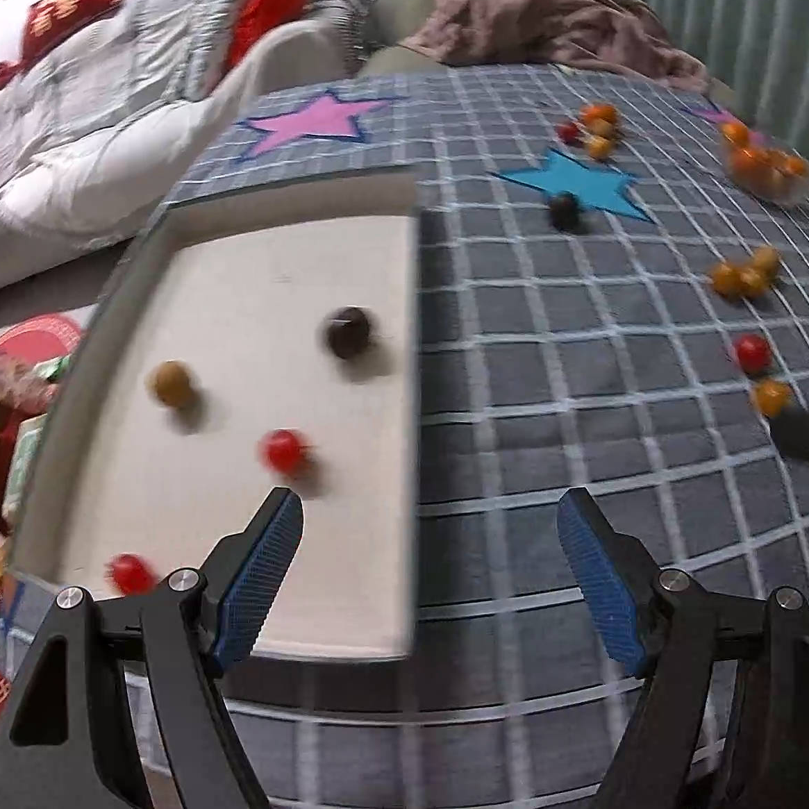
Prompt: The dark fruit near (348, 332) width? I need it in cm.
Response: 2.6 cm.

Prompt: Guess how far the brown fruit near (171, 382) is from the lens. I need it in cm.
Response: 18.7 cm.

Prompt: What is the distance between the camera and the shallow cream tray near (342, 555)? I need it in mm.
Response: 161 mm.

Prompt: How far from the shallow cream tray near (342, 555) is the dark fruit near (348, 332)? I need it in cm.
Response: 10.1 cm.

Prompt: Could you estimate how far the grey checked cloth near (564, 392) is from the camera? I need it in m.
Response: 0.199 m.

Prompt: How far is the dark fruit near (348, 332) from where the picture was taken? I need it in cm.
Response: 19.9 cm.

